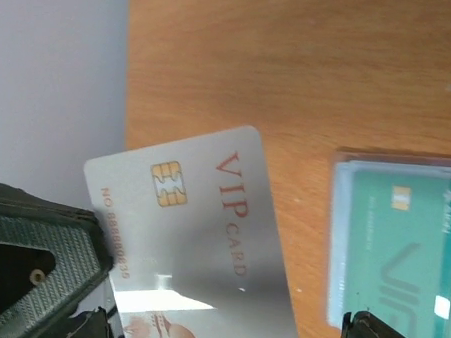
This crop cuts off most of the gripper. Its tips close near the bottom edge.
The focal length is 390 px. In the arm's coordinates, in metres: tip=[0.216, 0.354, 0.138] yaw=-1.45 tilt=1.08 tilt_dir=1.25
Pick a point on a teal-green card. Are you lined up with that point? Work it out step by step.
Teal-green card: pixel (404, 258)
Spot straight below the gripper: (247, 327)
Offset right in the image ≈ -0.033 m (measured in the arm's xy plane; from this camera angle, the point appears right of the landing spot)
Offset up in the image ≈ -0.002 m
Image right, in the arm's axes = (cos(yaw), sin(yaw)) = (cos(-1.45), sin(-1.45)) = (0.121, -0.993)
Image up, in the arm's axes = (-sin(yaw), cos(yaw)) = (0.993, 0.121)
Move = offset right · image right + offset up · image up = -0.033 · (0.121, -0.993) + (-0.002) · (0.993, 0.121) = (-0.006, 0.033) m
Target = tip + move = (0.216, 0.354) + (-0.006, 0.033) = (0.210, 0.387) m
Distance to move = √((-0.006)² + 0.033²) = 0.034 m
Lined up (within 0.02 m)? 0.034 ≥ 0.02, so no
